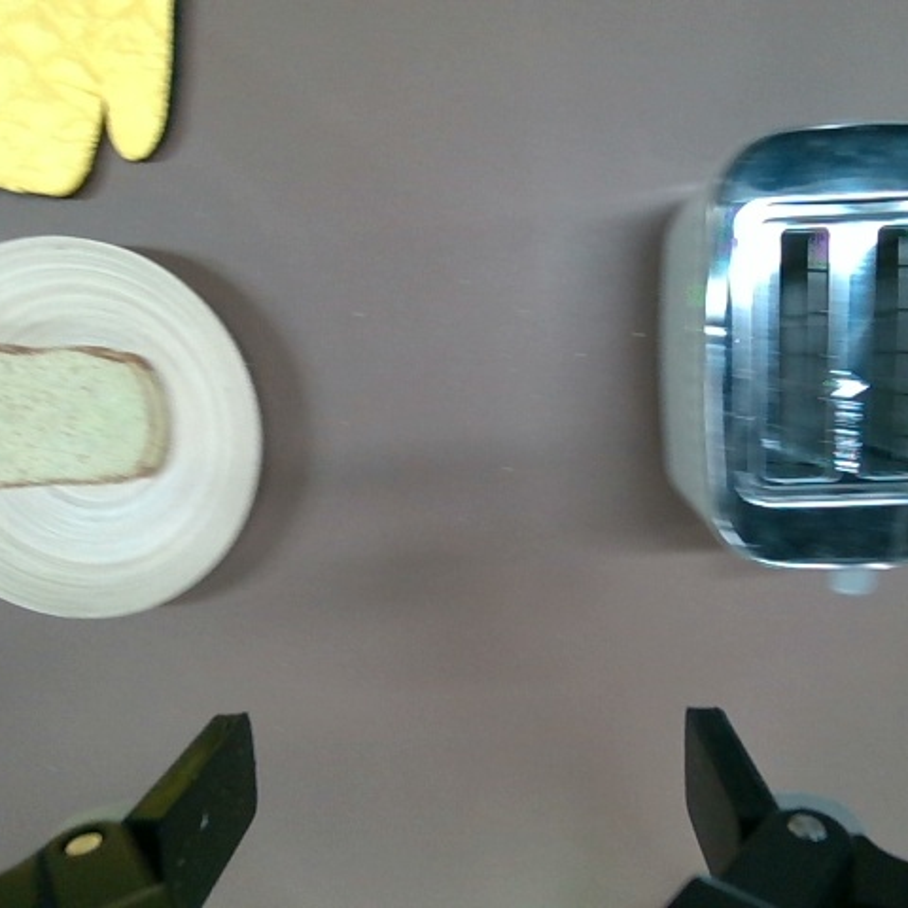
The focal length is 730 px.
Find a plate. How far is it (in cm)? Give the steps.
Location: (57, 549)
Opposite edges: (85, 239), (85, 615)
Apparent size = 615 − 239 = 376 px
Real size ≈ 30.4 cm
Depth = focal length × real size / apparent size = 730 × 30.4 / 376 = 59.0 cm
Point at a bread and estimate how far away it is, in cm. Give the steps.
Location: (67, 415)
Opposite edges: (67, 347), (72, 483)
Apparent size = √((72 − 67)² + (483 − 347)²) = 136 px
Real size ≈ 11.0 cm
Depth = focal length × real size / apparent size = 730 × 11.0 / 136 = 59.0 cm
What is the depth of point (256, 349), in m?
0.597
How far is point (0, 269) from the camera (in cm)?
56.3
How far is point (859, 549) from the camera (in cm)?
41.8
